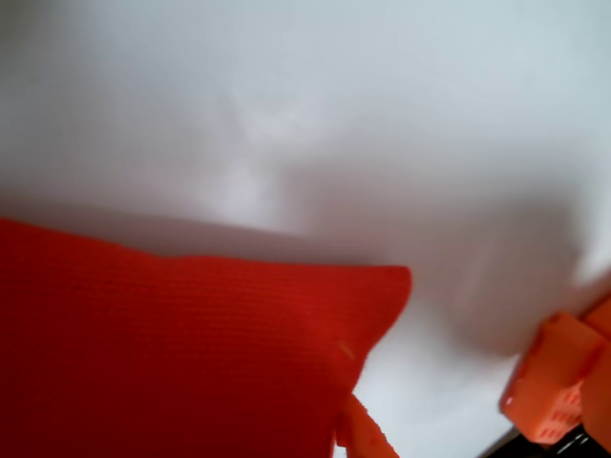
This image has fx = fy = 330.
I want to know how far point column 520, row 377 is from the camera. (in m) 0.111 metres
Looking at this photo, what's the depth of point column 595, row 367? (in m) 0.093 metres
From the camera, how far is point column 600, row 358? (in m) 0.092 metres
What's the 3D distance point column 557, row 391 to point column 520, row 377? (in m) 0.012 metres
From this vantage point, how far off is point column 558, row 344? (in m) 0.100 metres
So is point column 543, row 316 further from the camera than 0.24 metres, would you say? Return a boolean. false
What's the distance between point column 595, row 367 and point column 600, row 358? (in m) 0.003 metres
